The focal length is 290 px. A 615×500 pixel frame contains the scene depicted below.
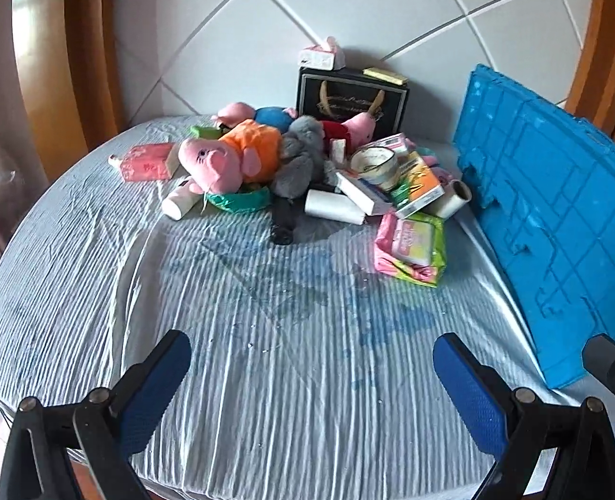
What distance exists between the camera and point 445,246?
1.448 ft

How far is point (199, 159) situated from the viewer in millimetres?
419

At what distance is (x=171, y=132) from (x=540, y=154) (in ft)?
2.776

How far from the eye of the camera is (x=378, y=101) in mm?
643

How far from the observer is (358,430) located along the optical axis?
27.2 cm

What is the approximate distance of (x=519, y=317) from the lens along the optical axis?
37.5 cm

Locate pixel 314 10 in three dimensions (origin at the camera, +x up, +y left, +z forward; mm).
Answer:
(636, -17, 588)

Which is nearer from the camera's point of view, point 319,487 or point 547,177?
point 319,487

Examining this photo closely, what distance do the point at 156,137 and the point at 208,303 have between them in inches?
22.97

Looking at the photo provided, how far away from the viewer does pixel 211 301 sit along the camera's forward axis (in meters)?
0.370

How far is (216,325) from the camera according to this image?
348 mm

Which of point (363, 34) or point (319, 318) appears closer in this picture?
point (319, 318)

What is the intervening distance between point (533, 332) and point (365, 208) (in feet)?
1.133

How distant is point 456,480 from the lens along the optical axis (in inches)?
8.74

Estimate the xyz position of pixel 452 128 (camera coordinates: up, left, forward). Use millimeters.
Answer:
(389, -465, 799)

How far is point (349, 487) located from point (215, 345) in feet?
0.741

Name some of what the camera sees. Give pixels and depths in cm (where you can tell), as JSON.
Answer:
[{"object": "tape roll", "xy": [375, 162]}, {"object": "white roll", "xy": [334, 208], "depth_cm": 47.8}, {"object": "black gift bag", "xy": [351, 100], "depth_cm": 65.7}, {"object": "striped sheet", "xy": [263, 356], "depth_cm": 32.7}, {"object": "grey plush", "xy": [301, 155], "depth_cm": 50.7}, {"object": "pink-green wipes pack", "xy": [413, 244], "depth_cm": 43.4}]

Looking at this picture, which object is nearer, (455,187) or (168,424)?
(168,424)
